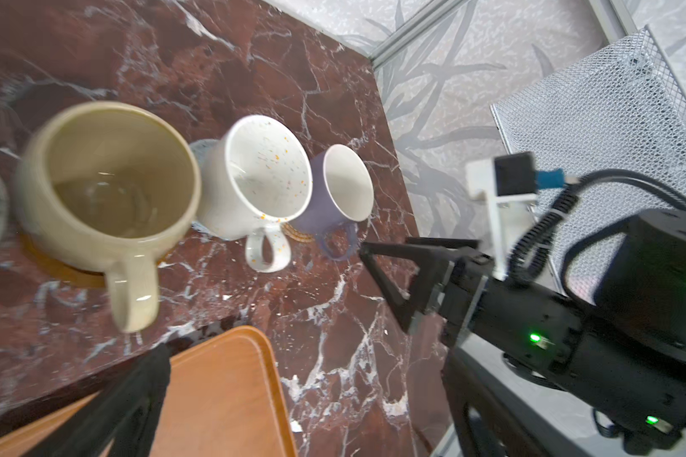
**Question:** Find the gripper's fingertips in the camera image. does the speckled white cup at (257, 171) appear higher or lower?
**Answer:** Higher

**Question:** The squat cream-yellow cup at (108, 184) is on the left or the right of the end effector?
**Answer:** Left

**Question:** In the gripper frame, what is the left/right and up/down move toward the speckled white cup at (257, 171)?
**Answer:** Left by 5.0 cm; down by 2.6 cm

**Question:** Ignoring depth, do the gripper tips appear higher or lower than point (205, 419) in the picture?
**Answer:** Higher

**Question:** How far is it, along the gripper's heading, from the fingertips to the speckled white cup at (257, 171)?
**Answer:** 24.1 cm

